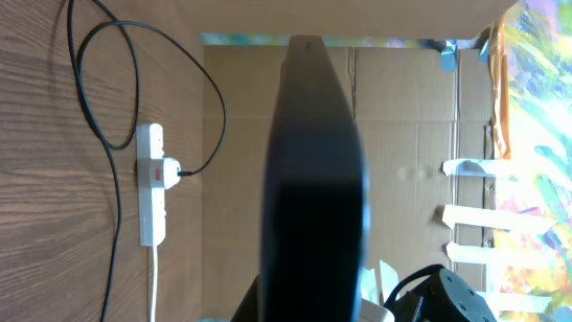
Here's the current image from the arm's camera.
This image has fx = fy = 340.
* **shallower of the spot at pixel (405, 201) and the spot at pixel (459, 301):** spot at pixel (459, 301)
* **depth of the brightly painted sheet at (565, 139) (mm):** 997
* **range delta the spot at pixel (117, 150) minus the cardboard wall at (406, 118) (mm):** -512
